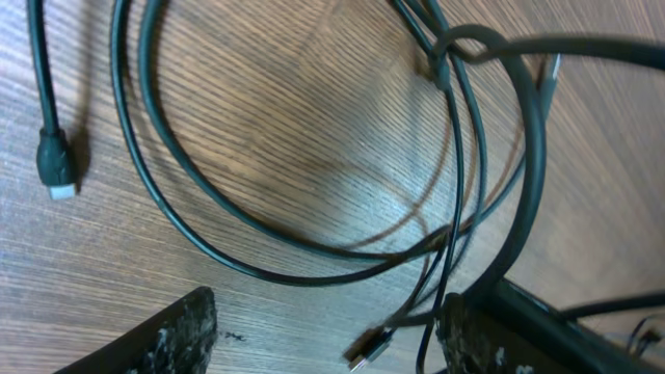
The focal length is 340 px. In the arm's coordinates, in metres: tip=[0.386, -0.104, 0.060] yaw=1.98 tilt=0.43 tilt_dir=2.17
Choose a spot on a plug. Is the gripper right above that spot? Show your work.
Plug: pixel (56, 165)
Going straight down, the gripper lands at: (267, 207)
Gap right in the picture ≈ -0.072 m
Gap up in the picture ≈ 0.031 m
Picture right, in the arm's axes = (cos(yaw), sin(yaw)) = (cos(1.98), sin(1.98)) = (-0.398, 0.917)
Picture up, in the arm's axes = (-sin(yaw), cos(yaw)) = (-0.917, -0.398)
Move = gap right · picture right + gap up · picture up = -0.072 · (-0.398, 0.917) + 0.031 · (-0.917, -0.398) = (0.000, -0.078) m
Target = tip + move = (0.386, -0.104) + (0.000, -0.078) = (0.386, -0.182) m
Distance to move = √(0.000² + (-0.078)²) = 0.078 m
Lined up (within 0.02 m)? 0.078 ≥ 0.02, so no
